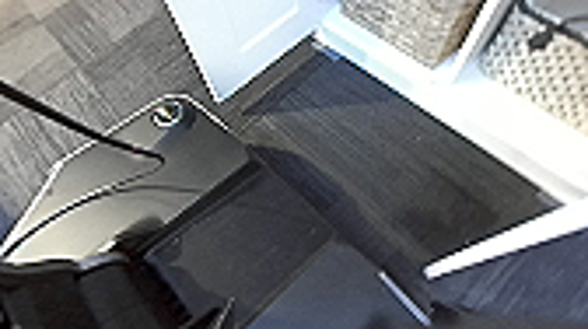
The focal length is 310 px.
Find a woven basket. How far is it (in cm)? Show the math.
Position in the image: (544, 75)
Edge pixels: (530, 100), (567, 41)
Apparent span = √((567 − 530)² + (100 − 41)²) = 70 px
True span ≈ 13.3 cm
Distance from the camera = focal length × true span / apparent span = 310 × 13.3 / 70 = 58.9 cm
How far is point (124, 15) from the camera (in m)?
1.056
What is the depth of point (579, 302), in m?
0.599
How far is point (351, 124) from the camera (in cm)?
80.9
